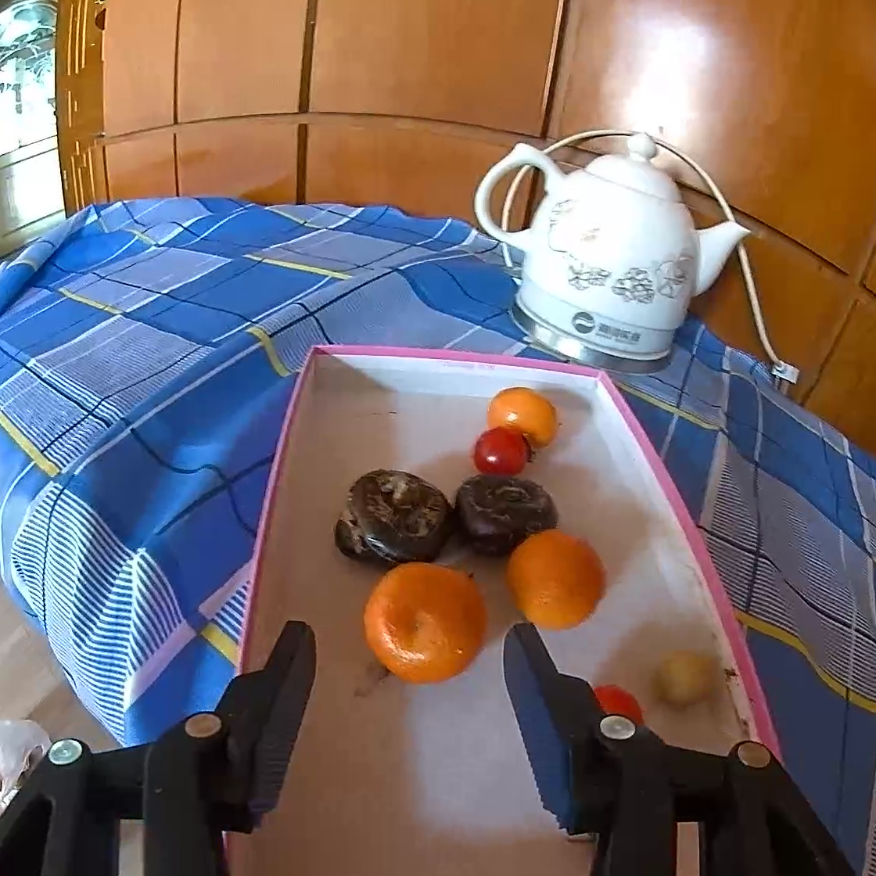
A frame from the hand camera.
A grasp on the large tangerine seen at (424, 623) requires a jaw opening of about 4.1 cm.
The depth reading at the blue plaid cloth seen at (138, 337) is 33.2 cm.
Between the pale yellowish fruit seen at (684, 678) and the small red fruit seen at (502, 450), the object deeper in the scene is the small red fruit.
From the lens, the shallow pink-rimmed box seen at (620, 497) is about 24.6 cm away.
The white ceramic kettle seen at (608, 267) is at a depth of 30.0 cm.
